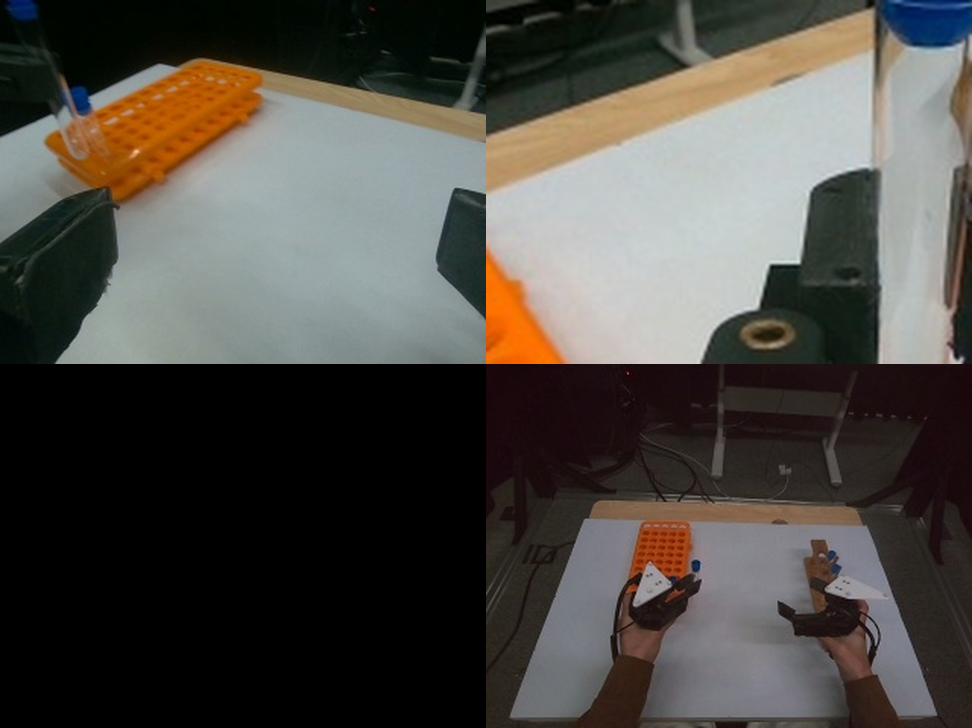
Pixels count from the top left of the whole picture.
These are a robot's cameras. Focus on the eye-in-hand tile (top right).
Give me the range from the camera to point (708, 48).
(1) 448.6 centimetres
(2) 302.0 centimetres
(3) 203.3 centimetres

(3)

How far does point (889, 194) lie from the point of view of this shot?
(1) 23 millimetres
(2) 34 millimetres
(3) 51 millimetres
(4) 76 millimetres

(4)

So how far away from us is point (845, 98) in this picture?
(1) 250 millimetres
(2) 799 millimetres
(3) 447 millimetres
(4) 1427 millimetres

(3)

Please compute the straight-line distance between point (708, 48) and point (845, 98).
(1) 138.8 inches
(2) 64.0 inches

(2)

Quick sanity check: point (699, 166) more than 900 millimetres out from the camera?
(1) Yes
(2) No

(2)

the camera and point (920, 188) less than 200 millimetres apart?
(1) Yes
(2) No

(1)

